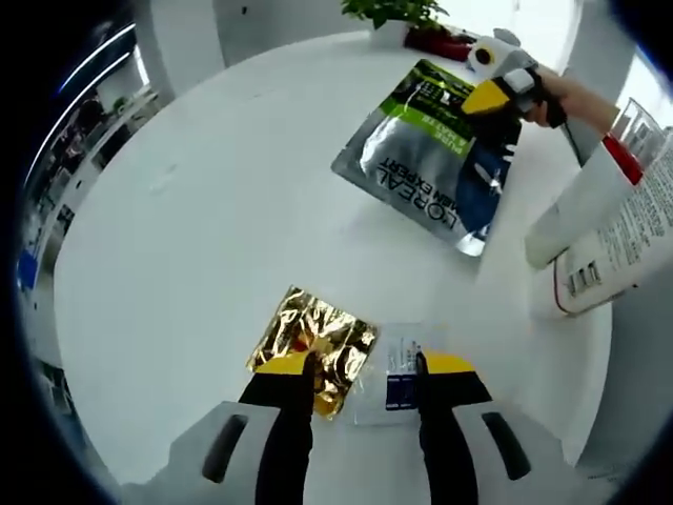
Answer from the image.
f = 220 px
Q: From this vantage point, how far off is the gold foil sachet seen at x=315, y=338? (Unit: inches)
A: About 5.0 in from the camera.
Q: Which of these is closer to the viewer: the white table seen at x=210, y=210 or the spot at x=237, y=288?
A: The spot at x=237, y=288 is in front.
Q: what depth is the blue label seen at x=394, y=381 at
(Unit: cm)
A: Close to 10.9 cm.
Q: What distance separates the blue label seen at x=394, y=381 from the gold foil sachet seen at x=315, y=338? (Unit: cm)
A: About 5.3 cm apart.
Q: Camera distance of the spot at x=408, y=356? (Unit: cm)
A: Its depth is about 12.0 cm.
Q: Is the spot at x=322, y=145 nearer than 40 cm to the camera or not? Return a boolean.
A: True
